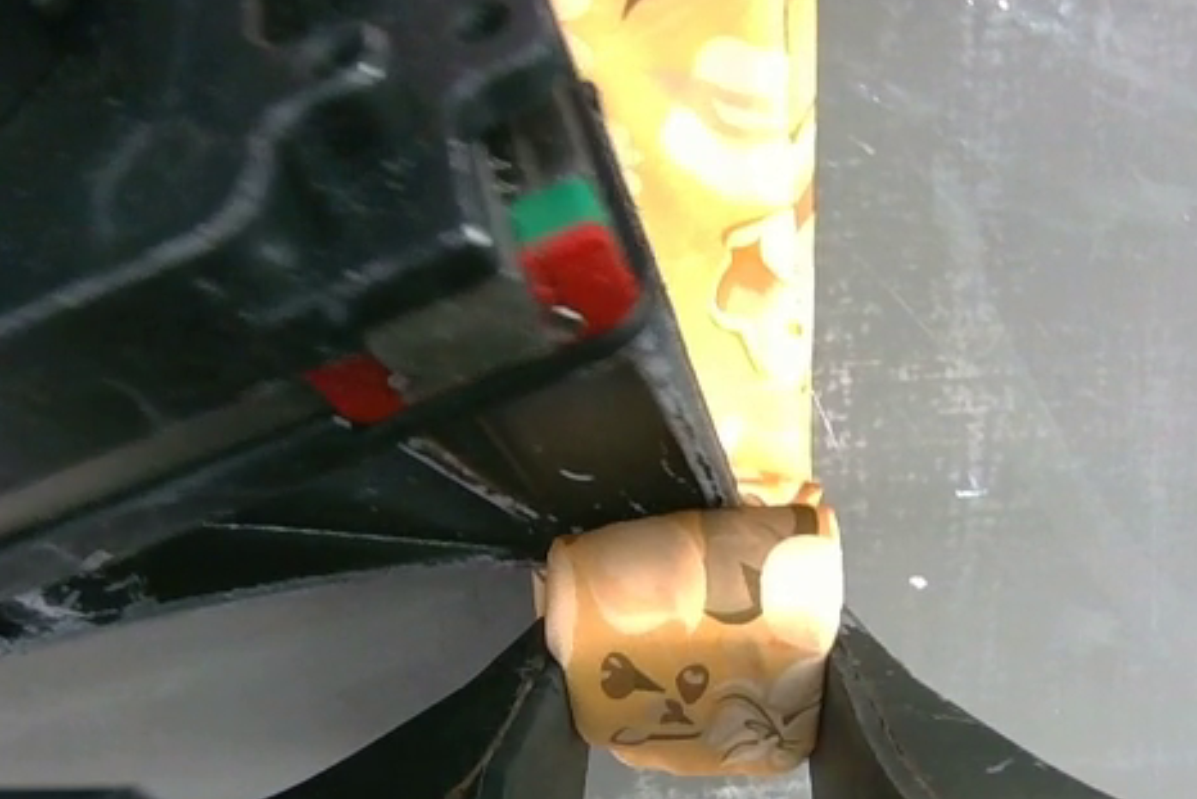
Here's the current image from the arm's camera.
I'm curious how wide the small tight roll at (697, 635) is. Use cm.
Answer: roughly 3.4 centimeters
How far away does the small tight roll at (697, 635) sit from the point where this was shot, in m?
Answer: roughly 0.116 meters
